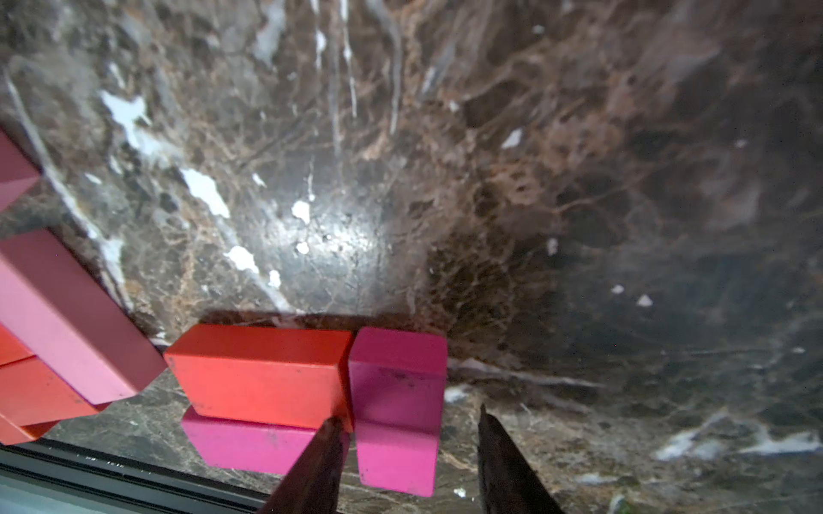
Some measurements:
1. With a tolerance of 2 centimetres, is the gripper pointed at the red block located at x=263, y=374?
No.
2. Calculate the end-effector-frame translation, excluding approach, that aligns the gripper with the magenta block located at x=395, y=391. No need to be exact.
Left 0 centimetres, up 2 centimetres.
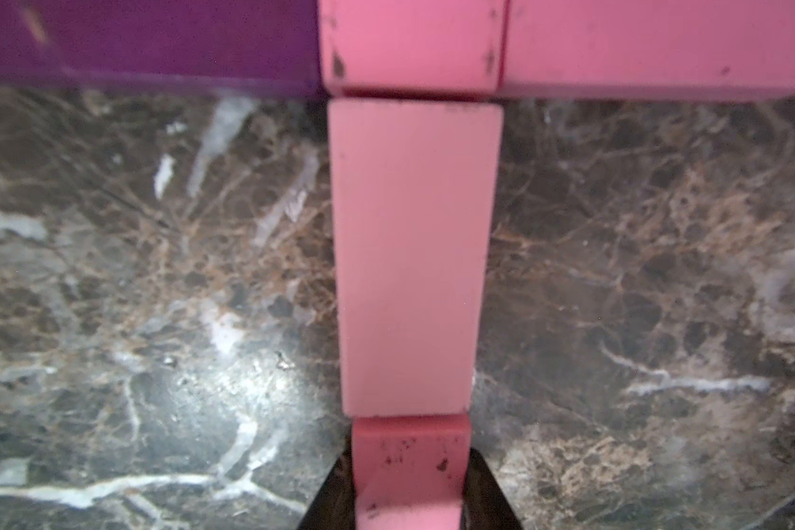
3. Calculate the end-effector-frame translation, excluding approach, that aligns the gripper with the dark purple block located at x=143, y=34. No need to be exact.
Left 4 centimetres, up 10 centimetres.
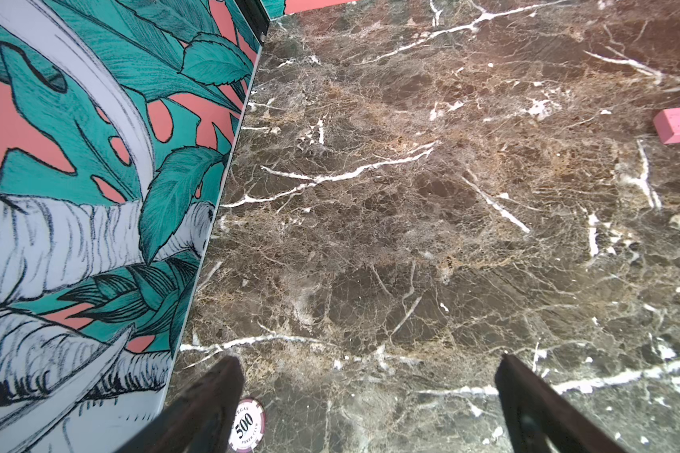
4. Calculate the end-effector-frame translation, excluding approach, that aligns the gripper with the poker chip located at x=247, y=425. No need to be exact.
Left 11 centimetres, down 19 centimetres.
